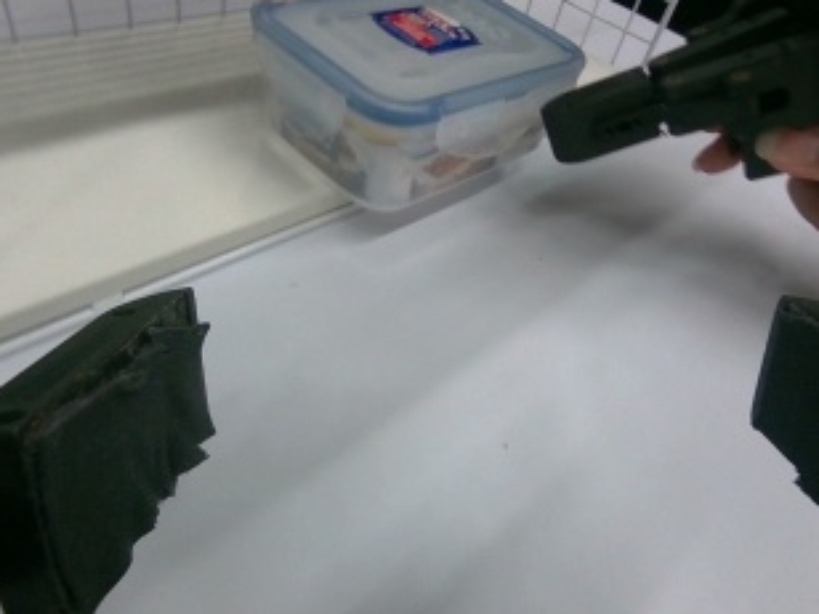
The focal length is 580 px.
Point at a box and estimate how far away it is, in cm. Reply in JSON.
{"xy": [416, 73], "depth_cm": 20.6}
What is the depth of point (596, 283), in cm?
24.9
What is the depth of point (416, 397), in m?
0.19
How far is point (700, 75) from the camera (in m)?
0.19
